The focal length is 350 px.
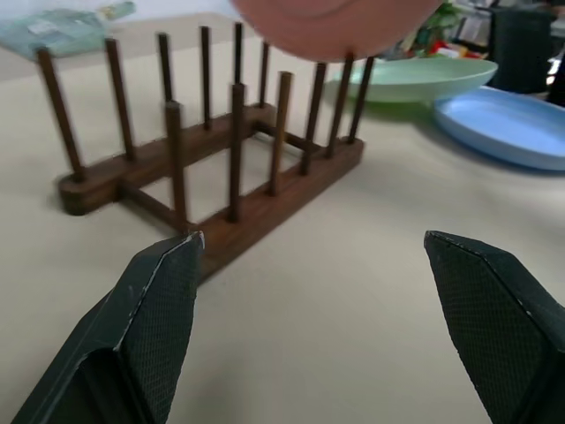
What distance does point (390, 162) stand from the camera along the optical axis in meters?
0.32

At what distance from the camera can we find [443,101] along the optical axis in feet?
1.35

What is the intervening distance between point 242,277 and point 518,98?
472 millimetres

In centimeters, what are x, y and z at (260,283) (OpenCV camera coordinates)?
(-1.2, 3.8, 19.3)

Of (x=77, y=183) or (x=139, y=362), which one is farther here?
(x=77, y=183)

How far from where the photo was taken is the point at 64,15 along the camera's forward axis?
502mm

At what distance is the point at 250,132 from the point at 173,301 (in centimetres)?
26.5

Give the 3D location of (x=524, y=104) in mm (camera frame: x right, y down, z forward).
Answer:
(322, -145, 459)

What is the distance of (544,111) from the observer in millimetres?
447

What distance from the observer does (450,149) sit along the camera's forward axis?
14.27 inches

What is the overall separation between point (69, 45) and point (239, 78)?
0.30 meters

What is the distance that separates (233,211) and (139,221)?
6.8 centimetres

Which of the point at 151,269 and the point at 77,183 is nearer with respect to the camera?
the point at 151,269

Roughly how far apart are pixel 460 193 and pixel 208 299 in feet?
0.75

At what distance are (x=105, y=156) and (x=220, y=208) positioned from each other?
10.8 centimetres

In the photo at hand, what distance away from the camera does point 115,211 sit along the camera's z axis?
225mm

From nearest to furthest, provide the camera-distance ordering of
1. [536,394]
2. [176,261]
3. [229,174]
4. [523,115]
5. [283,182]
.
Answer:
[536,394], [176,261], [229,174], [283,182], [523,115]

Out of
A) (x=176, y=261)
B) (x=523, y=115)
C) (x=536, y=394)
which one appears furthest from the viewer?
(x=523, y=115)

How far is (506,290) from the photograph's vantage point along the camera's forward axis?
6.7 centimetres

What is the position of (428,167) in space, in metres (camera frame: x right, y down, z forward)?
(0.136, -0.043, 0.323)

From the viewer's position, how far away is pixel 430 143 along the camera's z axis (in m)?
0.37

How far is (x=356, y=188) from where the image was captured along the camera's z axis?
280 millimetres

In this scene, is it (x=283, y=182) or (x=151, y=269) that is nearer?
(x=151, y=269)
